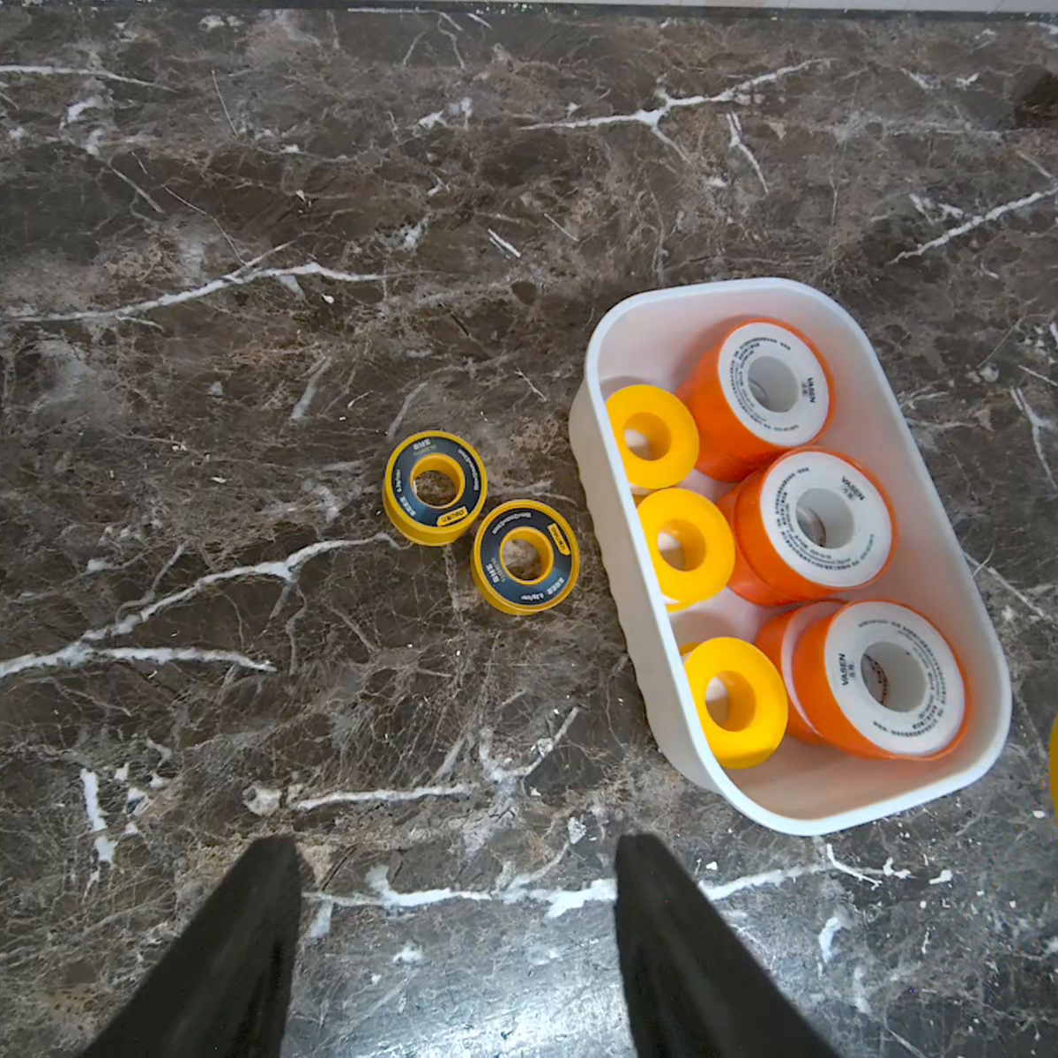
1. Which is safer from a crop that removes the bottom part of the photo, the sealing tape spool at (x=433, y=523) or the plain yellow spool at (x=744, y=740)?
The sealing tape spool
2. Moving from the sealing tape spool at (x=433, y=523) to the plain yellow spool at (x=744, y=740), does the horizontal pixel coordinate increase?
Yes
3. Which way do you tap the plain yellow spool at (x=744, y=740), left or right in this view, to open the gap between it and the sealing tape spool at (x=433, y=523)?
Right
